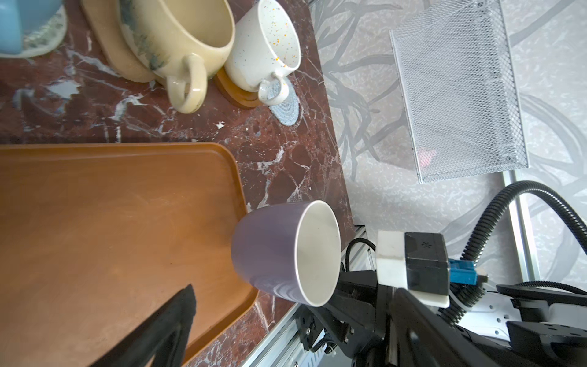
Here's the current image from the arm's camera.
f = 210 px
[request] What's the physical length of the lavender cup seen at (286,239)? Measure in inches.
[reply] 4.5 in
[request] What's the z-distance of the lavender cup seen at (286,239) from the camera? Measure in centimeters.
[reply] 16.9 cm
